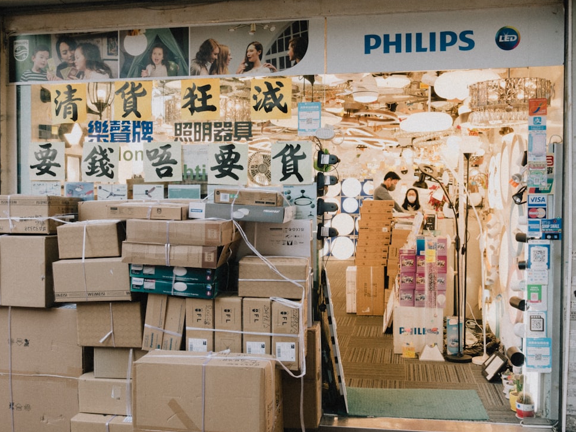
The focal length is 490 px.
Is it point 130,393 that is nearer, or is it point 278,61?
point 130,393

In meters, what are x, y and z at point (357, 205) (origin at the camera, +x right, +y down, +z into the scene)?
(1.70, -0.25, 12.11)

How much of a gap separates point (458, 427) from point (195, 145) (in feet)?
9.00

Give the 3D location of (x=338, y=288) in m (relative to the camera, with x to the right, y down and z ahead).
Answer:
(0.90, 1.30, 8.81)

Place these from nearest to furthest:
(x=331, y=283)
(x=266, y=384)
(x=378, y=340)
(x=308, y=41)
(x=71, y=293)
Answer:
1. (x=266, y=384)
2. (x=71, y=293)
3. (x=308, y=41)
4. (x=378, y=340)
5. (x=331, y=283)

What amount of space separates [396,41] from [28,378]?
3.39 metres

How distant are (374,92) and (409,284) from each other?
2.06 metres

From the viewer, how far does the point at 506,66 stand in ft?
11.2

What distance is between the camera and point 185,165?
374 cm

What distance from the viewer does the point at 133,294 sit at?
9.93 ft

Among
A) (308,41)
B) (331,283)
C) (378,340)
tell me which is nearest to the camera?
(308,41)

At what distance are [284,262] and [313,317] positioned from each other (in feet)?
2.54

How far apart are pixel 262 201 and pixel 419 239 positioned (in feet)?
9.25

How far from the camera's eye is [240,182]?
12.0ft

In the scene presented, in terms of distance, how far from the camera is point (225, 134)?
3682 mm

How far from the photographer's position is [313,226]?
3571 mm

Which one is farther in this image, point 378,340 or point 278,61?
point 378,340

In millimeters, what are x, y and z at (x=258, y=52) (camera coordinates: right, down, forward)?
(-217, -1213, 3643)

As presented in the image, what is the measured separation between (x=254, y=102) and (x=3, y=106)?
2.06 metres

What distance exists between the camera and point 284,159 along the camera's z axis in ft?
11.8

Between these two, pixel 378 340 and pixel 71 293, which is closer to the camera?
pixel 71 293

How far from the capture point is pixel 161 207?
9.72 ft

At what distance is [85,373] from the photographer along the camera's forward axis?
125 inches
